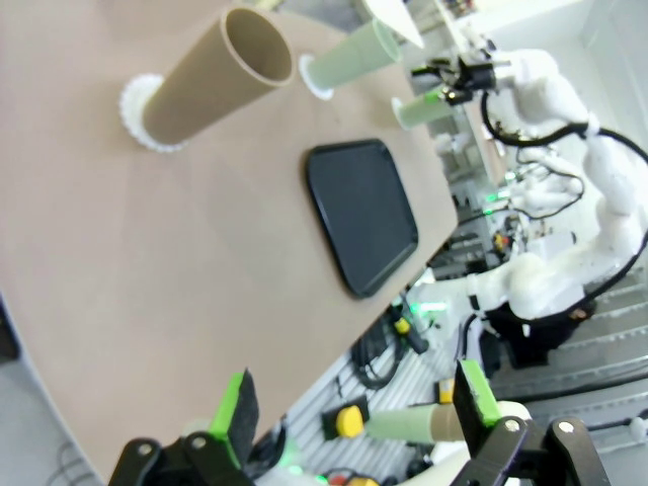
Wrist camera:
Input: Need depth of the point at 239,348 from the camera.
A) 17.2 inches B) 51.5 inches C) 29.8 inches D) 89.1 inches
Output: A
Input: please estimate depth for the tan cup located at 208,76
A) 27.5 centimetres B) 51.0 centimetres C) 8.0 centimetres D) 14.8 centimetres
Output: A
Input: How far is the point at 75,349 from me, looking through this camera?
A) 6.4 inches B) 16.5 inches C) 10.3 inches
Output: C
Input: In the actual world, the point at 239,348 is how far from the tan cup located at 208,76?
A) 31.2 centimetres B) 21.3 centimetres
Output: A
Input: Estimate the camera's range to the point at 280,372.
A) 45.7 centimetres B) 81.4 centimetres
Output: A
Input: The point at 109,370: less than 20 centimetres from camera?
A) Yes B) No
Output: B
